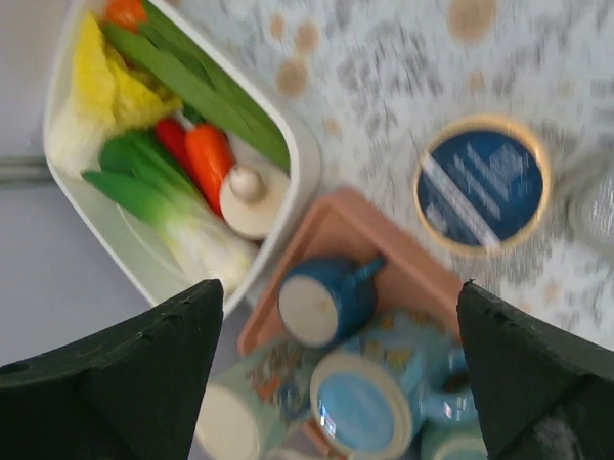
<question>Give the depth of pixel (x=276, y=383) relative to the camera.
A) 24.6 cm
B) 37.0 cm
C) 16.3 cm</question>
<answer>B</answer>
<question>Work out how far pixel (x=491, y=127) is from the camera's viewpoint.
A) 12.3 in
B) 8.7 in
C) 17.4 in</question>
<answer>A</answer>
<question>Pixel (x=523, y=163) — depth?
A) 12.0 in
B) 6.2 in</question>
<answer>A</answer>
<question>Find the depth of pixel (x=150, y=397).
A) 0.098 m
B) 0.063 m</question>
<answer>A</answer>
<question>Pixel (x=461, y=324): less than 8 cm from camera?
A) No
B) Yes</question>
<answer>A</answer>
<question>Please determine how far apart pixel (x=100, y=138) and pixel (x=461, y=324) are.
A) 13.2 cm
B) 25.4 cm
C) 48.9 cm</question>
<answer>C</answer>
